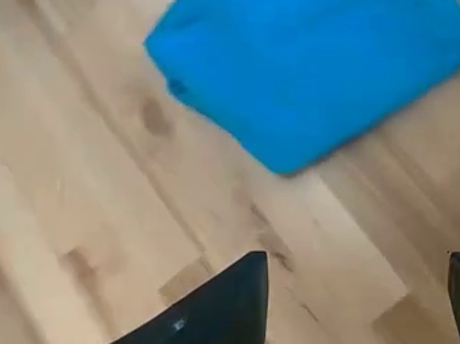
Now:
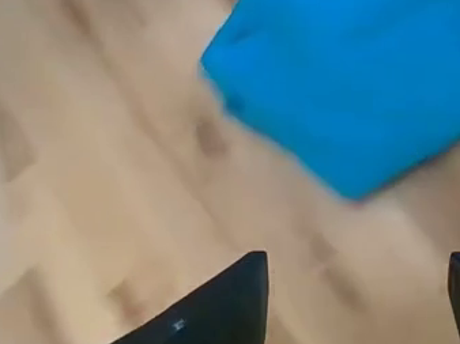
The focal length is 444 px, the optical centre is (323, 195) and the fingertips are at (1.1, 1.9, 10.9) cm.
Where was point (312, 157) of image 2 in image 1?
[248, 137]
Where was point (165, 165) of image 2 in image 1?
[112, 140]
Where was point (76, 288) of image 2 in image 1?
[29, 255]
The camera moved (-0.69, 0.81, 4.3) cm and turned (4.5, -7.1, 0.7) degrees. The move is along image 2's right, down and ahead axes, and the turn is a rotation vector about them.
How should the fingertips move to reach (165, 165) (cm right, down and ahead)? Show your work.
Match in image 1: (112, 140)
Lens distortion: small
Corrected for the turn = (112, 140) rotated by (-4.5, 7.1, -0.7) degrees = (177, 179)
Parallax in y = 179 - 165 = 14 px
Pixels from centre = 179 - 195 = -16 px
Depth = (focal length × move down - pixels from centre × move ahead) / parallax = (444 × 0.81 - (-16) × 4.3) / 14 = (359.64 - (-68.8)) / 14 = 428.44 / 14 = 30.6 cm
Right of the camera = (x - centre x) × depth / focal length = (165 - 323) × 30.6 / 444 = -10.9 cm
Down from the camera = (y - centre y) × depth / focal length = (165 - 195) × 30.6 / 444 = -2.1 cm
Offset = (right, down, depth) - fingertips = (-10.9, -2.1, 30.6) - (1.1, 1.9, 10.9) = (-12.0, -4.0, 19.7) cm
Would closing now pinch that exact spot? no
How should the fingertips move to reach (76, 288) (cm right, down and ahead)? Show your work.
Match in image 1: (29, 255)
Lens distortion: small, but there's too little parallax to triangulate reliably
Depth ≈ 30.1 cm
Right of the camera ≈ -16.9 cm
Down from the camera ≈ 6.4 cm
Offset = (right, down, depth) - fingertips = (-16.9, 6.4, 30.1) - (1.1, 1.9, 10.9) = (-18.0, 4.5, 19.2) cm
Would closing now pinch that exact spot? no
